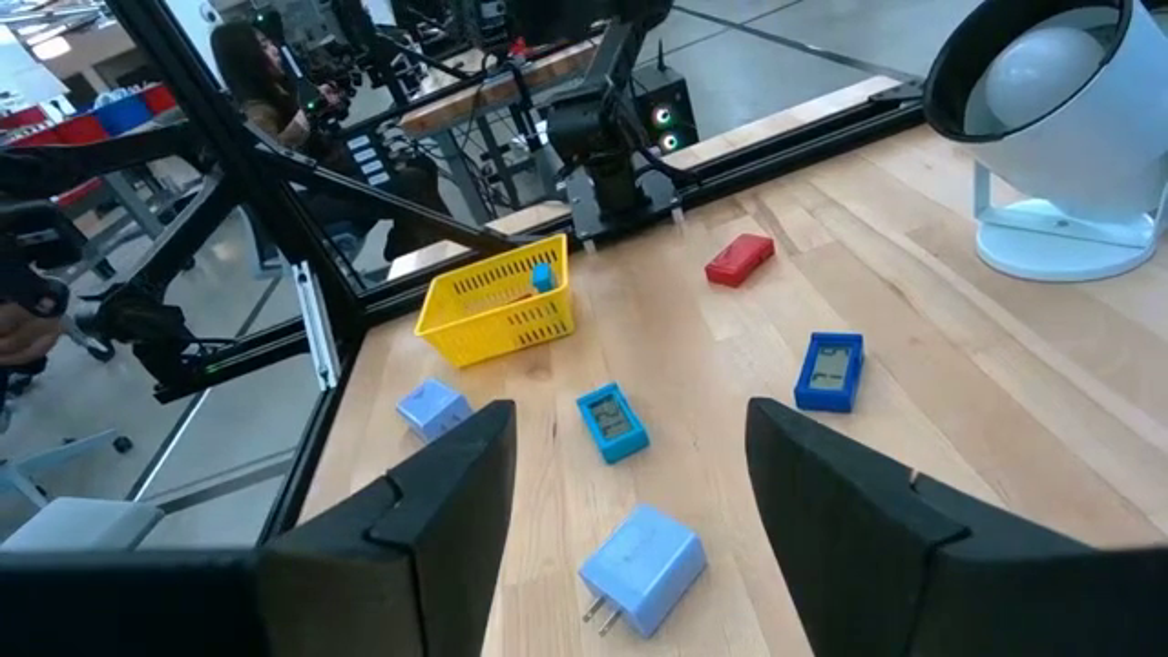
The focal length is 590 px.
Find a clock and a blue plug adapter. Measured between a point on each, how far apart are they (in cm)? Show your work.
Clock: at (833, 364), depth ≈ 40.3 cm
Blue plug adapter: at (646, 564), depth ≈ 31.5 cm
Difference in the image plane ≈ 17.0 cm
Depth difference = 40.3 - 31.5 = 8.8 cm
Distance = sqrt(difference in the image plane^2 + depth difference^2) = sqrt(17.0^2 + 8.8^2) = 19.1 cm
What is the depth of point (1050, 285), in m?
0.410
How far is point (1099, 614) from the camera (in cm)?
4.2
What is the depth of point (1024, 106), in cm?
36.1
